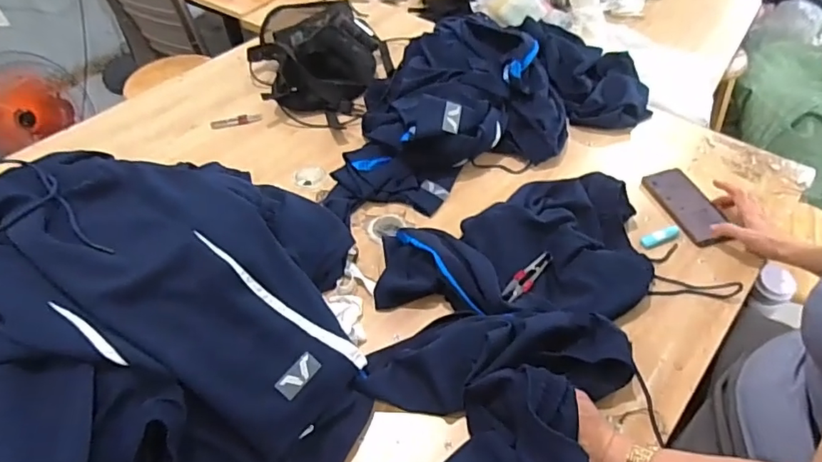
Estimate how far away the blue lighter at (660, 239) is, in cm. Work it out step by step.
Edge pixels: (640, 244), (680, 229)
Real span parallel to the image plane ≈ 6.9 cm
Span in the image = √((680 − 640)² + (244 − 229)²) = 43 px
Focal length ≈ 520 px
Distance from the camera = focal length × real span ÷ span in the image = 520 × 6.9 ÷ 43 = 83.4 cm
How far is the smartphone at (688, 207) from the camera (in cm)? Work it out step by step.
Edge pixels: (656, 172), (719, 241)
Real span parallel to the image plane ≈ 15.9 cm
Span in the image = √((719 − 656)² + (241 − 172)²) = 93 px
Distance from the camera = focal length × real span ÷ span in the image = 520 × 15.9 ÷ 93 = 88.9 cm
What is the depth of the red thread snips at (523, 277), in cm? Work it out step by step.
Edge pixels: (545, 251), (507, 302)
Real span parallel to the image plane ≈ 9.2 cm
Span in the image = √((545 − 507)² + (302 − 251)²) = 64 px
Distance from the camera = focal length × real span ÷ span in the image = 520 × 9.2 ÷ 64 = 74.8 cm
